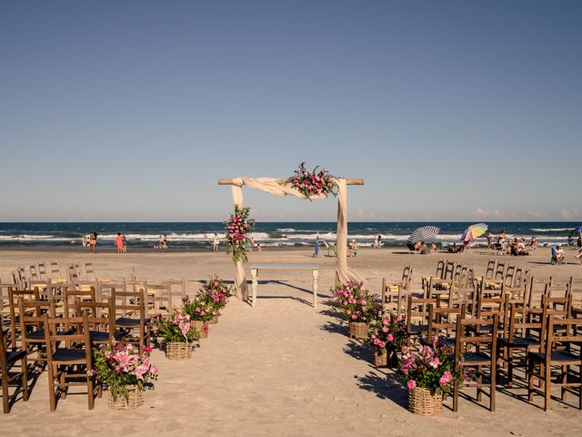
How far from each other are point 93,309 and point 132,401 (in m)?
1.48

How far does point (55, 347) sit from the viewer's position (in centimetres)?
689

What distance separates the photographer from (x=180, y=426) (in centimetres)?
524

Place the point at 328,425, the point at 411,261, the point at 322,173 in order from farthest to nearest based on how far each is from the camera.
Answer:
the point at 411,261
the point at 322,173
the point at 328,425

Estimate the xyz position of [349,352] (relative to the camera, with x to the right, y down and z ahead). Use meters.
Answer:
(1.05, 2.41, 8.37)

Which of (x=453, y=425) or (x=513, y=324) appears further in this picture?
(x=513, y=324)

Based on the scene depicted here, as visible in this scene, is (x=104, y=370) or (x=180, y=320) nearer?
(x=104, y=370)

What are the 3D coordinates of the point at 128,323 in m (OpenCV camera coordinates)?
(-2.66, 1.72, 7.63)

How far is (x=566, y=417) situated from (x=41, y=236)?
217 ft

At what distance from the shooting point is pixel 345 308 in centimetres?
1003

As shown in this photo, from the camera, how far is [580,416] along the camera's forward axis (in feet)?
18.5

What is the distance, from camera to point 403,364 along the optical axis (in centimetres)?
578

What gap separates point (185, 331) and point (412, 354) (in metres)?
3.74

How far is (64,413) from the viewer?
554cm

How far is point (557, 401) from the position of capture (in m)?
6.11

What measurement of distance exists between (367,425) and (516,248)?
27.3 metres

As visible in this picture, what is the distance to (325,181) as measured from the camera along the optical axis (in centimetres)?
1291

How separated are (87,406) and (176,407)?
1.11 m

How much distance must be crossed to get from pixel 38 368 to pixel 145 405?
2.45 metres

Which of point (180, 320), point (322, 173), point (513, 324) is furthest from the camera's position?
point (322, 173)

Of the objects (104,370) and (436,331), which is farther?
(436,331)

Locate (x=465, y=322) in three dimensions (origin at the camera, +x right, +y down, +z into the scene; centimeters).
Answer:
(217, 130, 580)

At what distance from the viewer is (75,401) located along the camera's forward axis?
19.5ft
